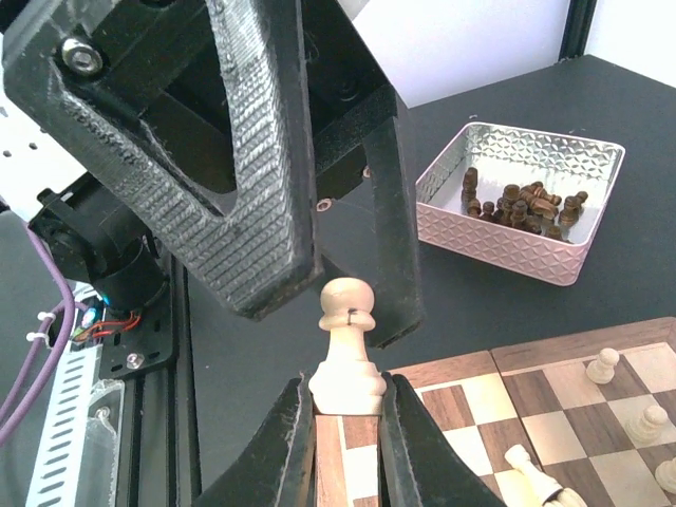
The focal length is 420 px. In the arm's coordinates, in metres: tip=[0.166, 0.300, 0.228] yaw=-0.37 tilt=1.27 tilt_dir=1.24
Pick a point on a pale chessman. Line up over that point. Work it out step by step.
Pale chessman: pixel (348, 343)
Spot straight below the gripper: (345, 398)
Offset right in the picture ~ 0.003 m
Offset up in the picture ~ 0.002 m
Picture right, in the arm's axes = (cos(yaw), sin(yaw)) = (cos(-0.37), sin(-0.37)) = (0.932, -0.362)
Picture up, in the arm's axes = (-sin(yaw), cos(yaw)) = (0.362, 0.932)
Move = offset right * picture right + offset up * picture up = 0.003 * (0.932, -0.362) + 0.002 * (0.362, 0.932) = (0.004, 0.001) m
Target = tip + move = (0.166, 0.300) + (0.004, 0.001) = (0.170, 0.301) m
Distance to move = sqrt(0.004**2 + 0.001**2) = 0.004 m
Already lined up (within 0.02 m)? 0.004 < 0.02, so yes
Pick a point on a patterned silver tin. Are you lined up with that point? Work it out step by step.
Patterned silver tin: pixel (496, 254)
Spot straight below the gripper: (345, 398)
Offset right in the picture ~ 0.121 m
Offset up in the picture ~ 0.242 m
Picture right, in the arm's axes = (cos(yaw), sin(yaw)) = (cos(-0.37), sin(-0.37)) = (0.932, -0.362)
Picture up, in the arm's axes = (-sin(yaw), cos(yaw)) = (0.362, 0.932)
Move = offset right * picture right + offset up * picture up = 0.121 * (0.932, -0.362) + 0.242 * (0.362, 0.932) = (0.200, 0.182) m
Target = tip + move = (0.166, 0.300) + (0.200, 0.182) = (0.366, 0.482) m
Distance to move = sqrt(0.200**2 + 0.182**2) = 0.270 m
Lined up (within 0.02 m)? 0.270 >= 0.02, so no
